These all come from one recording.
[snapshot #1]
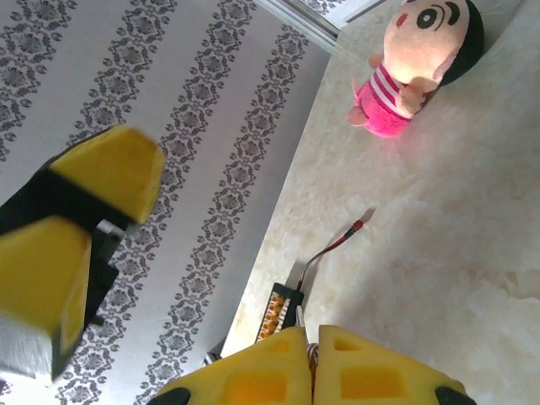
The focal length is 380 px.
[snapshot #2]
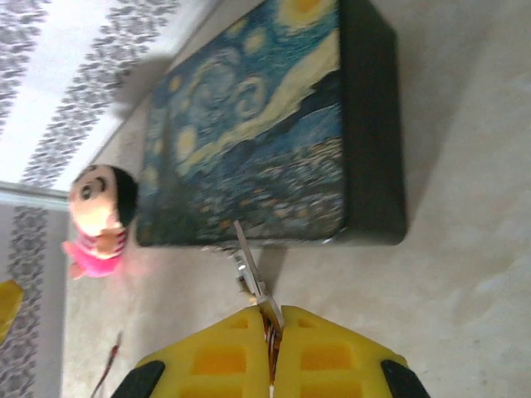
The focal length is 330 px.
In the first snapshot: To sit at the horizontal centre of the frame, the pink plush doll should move left.
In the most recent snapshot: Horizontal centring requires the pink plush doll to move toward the right.
